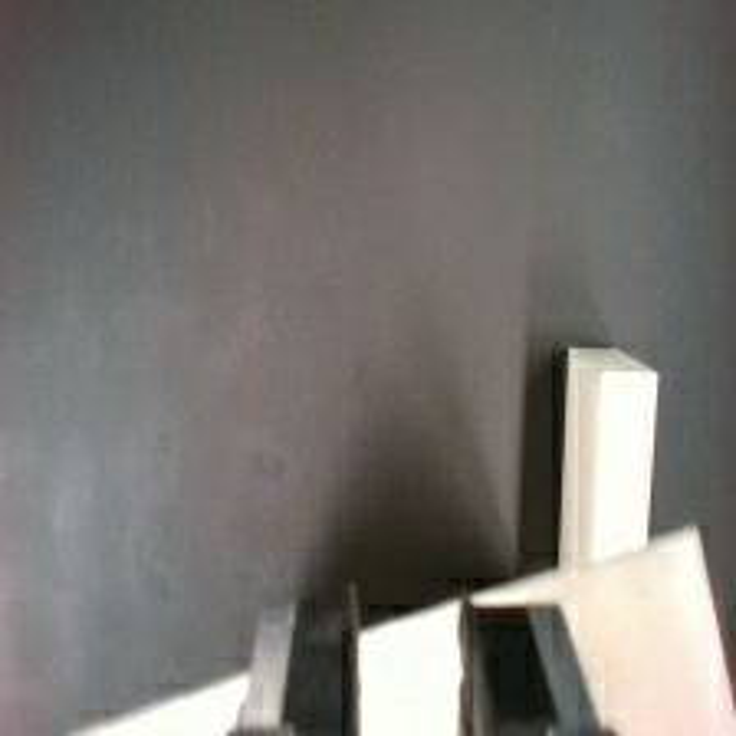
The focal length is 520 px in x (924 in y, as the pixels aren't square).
Question: The point at (576, 244) — depth in millimetres? Leave out the unit.
Answer: 212

Question: Are the camera and the upright white post @ (609, 455) separated by more than 100 mm? True or false?
Answer: true

Question: Depth to the point at (11, 241), please. Report lengths in millimetres. Leave out the unit.
Answer: 202

Question: What's the range from the camera to the point at (231, 218) in millimetres? Leave out the unit.
Answer: 205

Question: Tell me the distance between the camera and the point at (251, 573). Report lengths in millimetres. Leave out the unit.
Answer: 220

Question: Give me the depth of the point at (156, 504). Report lengths in millimetres. Leave out the unit.
Answer: 215

